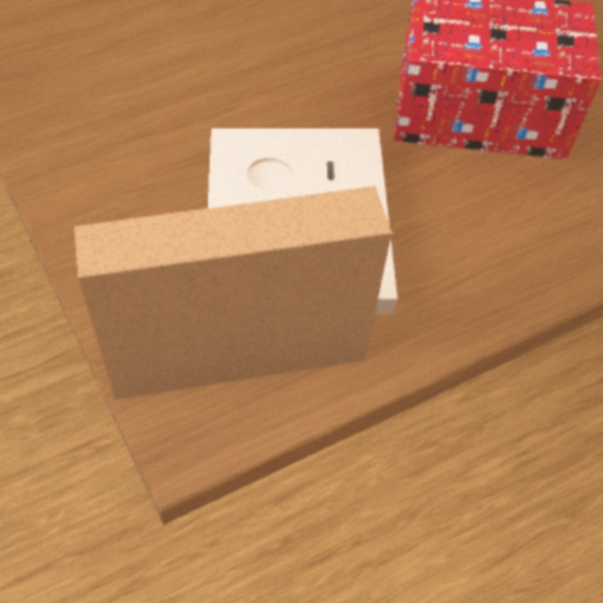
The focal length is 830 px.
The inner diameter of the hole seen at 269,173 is 41 millimeters.
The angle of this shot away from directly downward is 36°.
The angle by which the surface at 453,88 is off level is 90°.
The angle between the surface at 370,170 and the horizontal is 0°.
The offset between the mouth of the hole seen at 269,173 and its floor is 5 millimeters.
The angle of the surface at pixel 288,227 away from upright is 90°.
